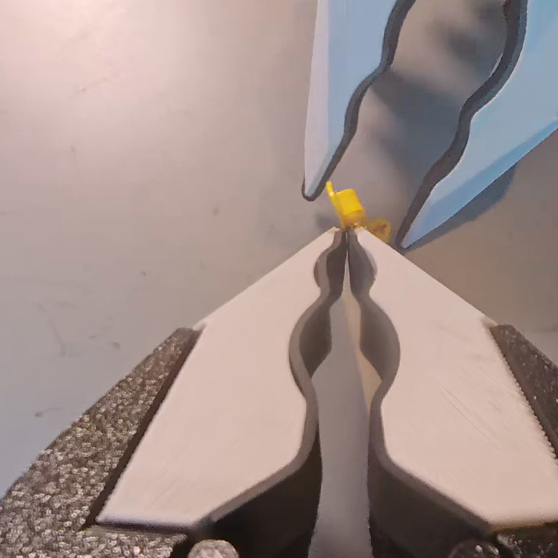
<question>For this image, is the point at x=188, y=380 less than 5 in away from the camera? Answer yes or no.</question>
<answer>Yes</answer>
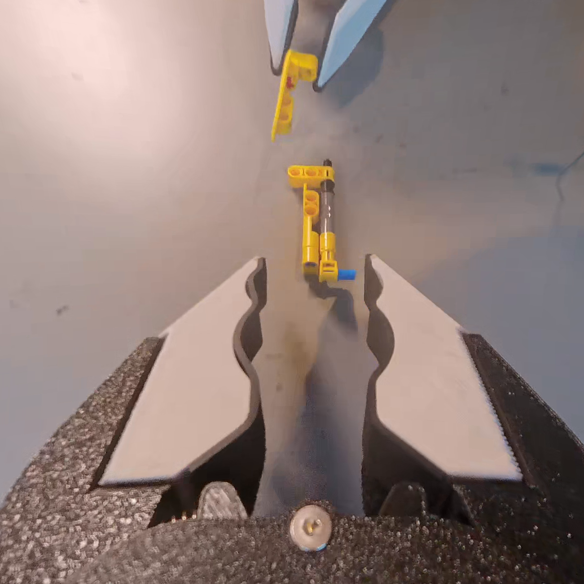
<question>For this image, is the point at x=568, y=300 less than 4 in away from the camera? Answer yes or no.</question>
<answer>No</answer>
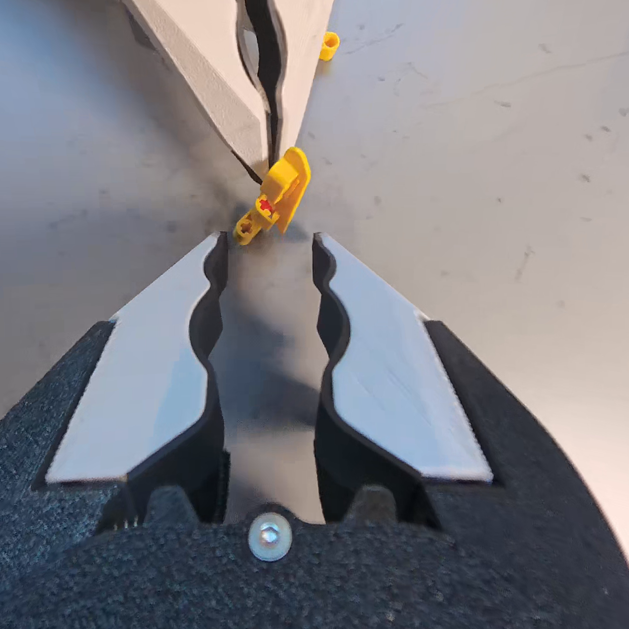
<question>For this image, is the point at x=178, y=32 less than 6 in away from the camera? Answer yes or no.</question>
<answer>Yes</answer>
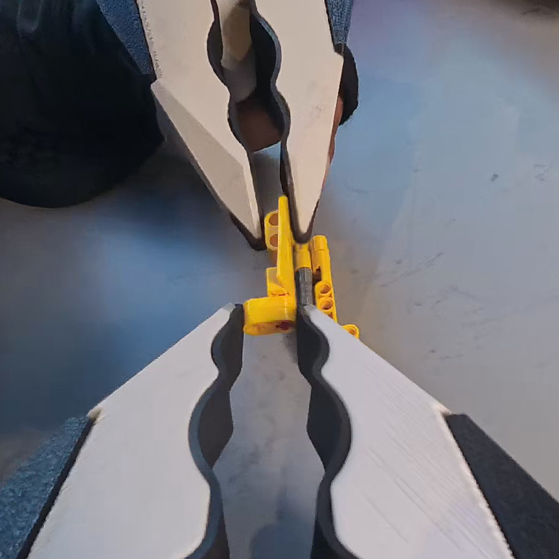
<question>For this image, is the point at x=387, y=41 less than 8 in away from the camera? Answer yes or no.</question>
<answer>No</answer>
